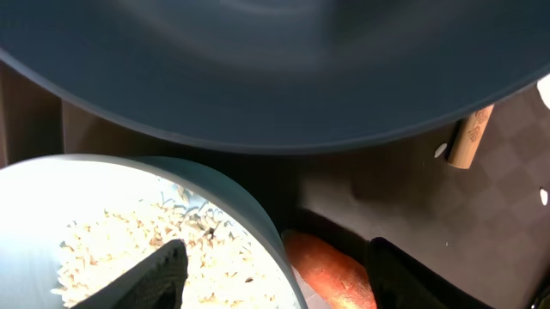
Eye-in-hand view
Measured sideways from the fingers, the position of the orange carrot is 2.2 centimetres to the right.
